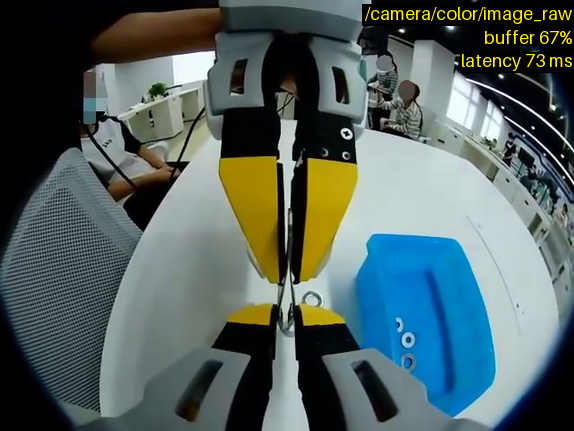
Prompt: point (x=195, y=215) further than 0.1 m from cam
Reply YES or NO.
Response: YES

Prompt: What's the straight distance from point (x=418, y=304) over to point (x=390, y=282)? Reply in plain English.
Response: They're about 0.042 m apart.

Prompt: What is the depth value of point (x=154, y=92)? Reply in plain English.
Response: The depth is 2.203 m.

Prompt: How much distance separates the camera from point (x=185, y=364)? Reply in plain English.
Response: Roughly 0.044 m from the viewpoint.

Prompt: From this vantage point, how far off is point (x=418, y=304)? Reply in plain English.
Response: It's roughly 0.148 m from the lens.

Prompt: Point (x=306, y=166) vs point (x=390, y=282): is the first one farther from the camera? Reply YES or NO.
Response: NO

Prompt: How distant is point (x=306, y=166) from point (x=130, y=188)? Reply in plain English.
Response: Best guess: 0.744 m.

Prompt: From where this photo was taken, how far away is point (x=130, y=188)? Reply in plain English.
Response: The depth is 0.512 m.

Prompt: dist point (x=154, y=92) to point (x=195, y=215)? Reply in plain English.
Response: My estimate is 3.822 m.

